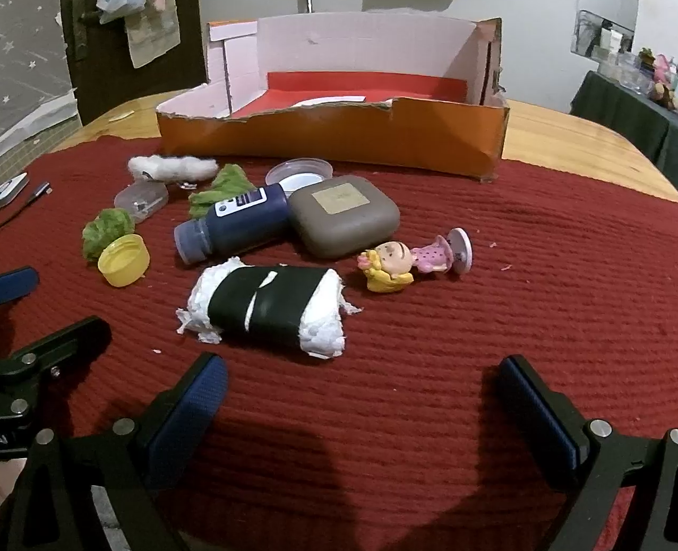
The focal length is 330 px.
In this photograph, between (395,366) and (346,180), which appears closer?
(395,366)

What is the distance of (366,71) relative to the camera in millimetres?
336

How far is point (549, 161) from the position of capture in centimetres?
24.1

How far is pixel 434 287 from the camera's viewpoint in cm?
13.9

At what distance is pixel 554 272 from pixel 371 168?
0.133 meters

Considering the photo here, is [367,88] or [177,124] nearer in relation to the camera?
[177,124]

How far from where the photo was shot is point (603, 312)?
0.395 ft

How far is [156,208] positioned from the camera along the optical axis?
0.623 ft

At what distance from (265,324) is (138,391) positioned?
2.48 inches

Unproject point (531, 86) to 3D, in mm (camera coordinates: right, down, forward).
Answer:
(803, -798, 1038)

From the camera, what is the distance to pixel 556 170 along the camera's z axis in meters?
0.220

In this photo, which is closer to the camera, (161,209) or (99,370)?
(99,370)

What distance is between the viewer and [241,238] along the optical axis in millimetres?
148

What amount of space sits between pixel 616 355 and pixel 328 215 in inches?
5.88

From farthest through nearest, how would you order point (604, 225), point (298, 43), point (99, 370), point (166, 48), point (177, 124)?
point (166, 48) > point (298, 43) > point (177, 124) > point (604, 225) > point (99, 370)

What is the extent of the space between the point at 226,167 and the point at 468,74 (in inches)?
11.82

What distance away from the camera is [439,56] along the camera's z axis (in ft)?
0.984

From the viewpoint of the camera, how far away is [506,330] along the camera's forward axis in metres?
0.120

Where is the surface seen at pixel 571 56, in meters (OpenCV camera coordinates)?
(0.943, -0.901, 0.861)

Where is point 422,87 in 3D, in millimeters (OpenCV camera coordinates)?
(96, -221, 330)

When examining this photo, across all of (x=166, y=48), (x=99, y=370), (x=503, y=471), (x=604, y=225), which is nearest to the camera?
(x=503, y=471)

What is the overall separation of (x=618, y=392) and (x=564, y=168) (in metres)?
0.223

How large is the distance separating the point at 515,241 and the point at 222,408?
0.161 m
